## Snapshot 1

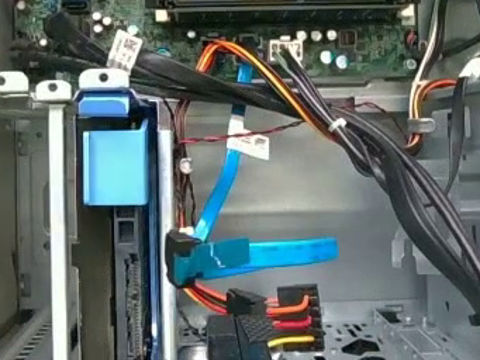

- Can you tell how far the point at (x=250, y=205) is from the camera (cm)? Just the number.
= 36.1
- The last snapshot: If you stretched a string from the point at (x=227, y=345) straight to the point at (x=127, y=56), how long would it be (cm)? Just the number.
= 16.2
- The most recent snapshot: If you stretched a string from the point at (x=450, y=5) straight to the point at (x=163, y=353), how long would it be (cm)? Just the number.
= 27.4
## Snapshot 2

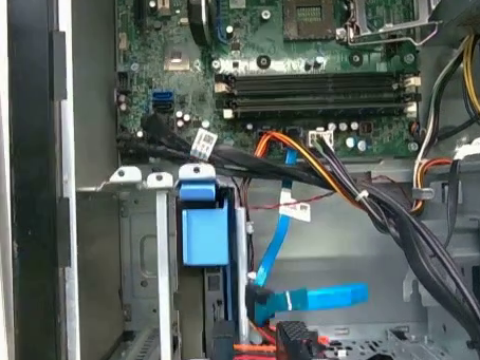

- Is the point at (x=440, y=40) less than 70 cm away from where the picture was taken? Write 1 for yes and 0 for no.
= 1
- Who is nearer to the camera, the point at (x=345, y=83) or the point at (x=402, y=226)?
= point at (x=402, y=226)
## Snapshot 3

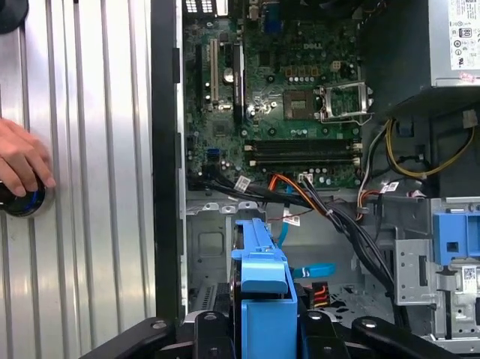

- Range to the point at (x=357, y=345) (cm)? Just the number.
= 10.5
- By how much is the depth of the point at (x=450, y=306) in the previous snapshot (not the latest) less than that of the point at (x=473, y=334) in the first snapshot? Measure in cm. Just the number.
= 7.3
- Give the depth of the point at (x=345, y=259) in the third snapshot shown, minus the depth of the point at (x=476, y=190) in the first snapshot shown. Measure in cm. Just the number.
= 7.5
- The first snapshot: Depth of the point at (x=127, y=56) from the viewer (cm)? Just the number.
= 26.2
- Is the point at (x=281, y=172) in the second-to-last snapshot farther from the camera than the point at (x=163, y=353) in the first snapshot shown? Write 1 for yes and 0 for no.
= 1
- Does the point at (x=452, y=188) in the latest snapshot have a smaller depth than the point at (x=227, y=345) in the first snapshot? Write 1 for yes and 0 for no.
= 0
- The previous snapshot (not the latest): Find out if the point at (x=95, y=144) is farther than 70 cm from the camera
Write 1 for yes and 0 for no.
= 0
